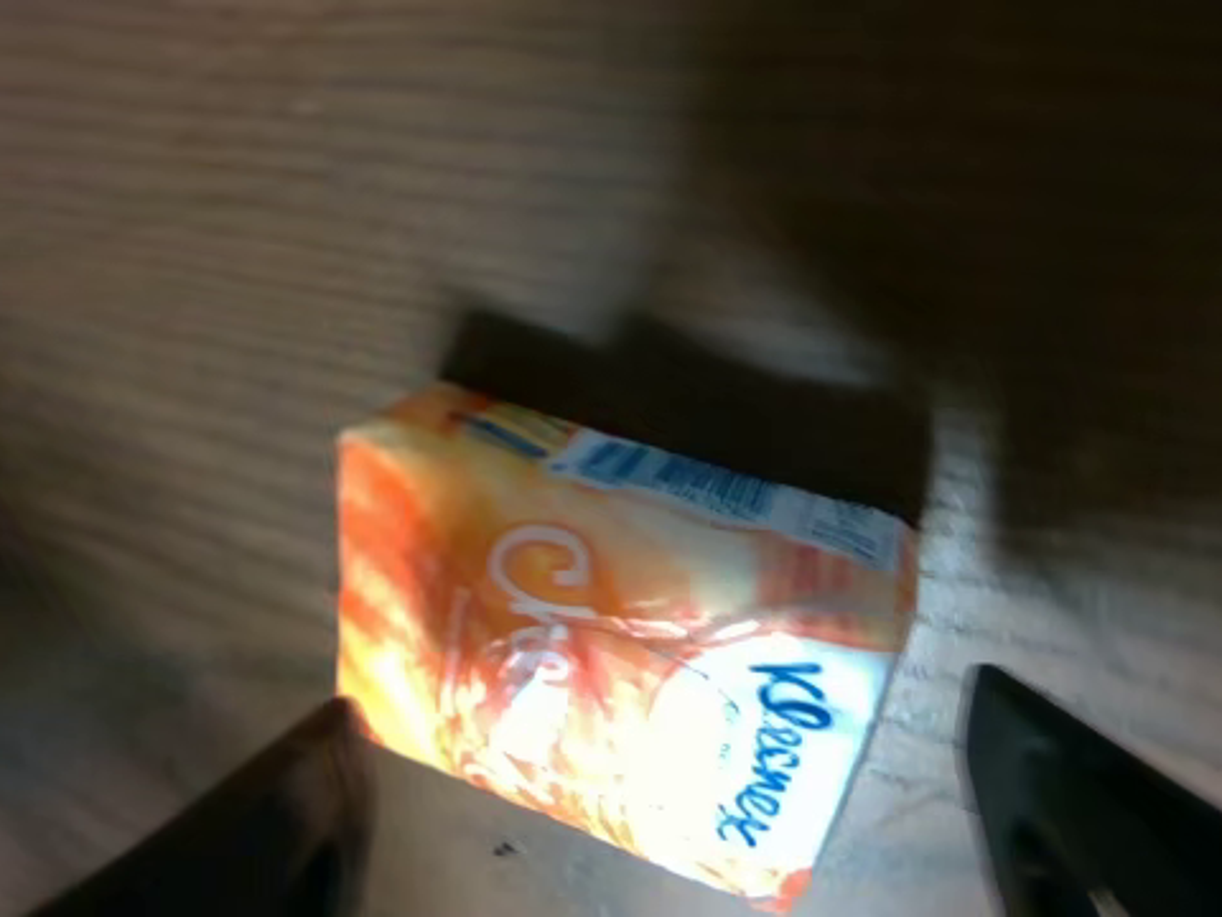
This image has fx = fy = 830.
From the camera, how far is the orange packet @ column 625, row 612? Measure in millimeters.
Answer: ~97 millimeters
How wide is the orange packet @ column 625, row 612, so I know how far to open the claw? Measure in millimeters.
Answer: ~71 millimeters
